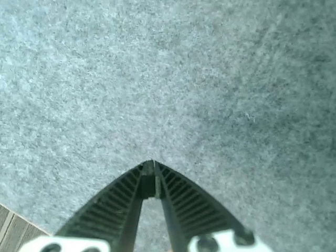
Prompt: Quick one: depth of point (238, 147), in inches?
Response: 7.2

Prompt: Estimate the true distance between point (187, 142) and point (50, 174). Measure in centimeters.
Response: 12.5

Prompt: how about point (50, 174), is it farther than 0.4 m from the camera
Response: No

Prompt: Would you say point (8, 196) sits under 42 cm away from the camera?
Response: Yes

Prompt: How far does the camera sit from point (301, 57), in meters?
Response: 0.167

